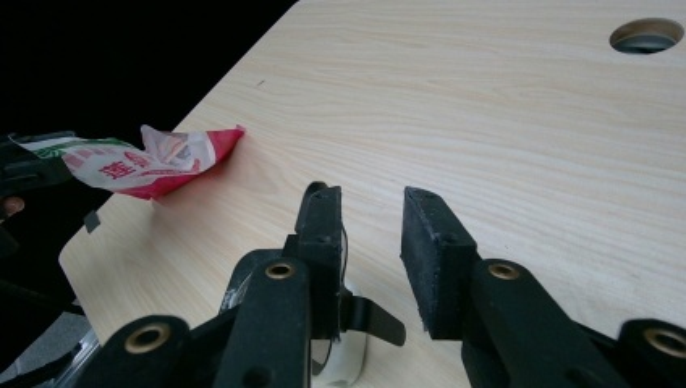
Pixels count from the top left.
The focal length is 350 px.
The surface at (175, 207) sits 18 inches from the camera.
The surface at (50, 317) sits 47 inches from the camera.
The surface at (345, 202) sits 13 inches from the camera.
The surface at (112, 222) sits 20 inches from the camera.
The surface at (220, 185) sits 17 inches from the camera.
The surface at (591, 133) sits 11 inches from the camera.
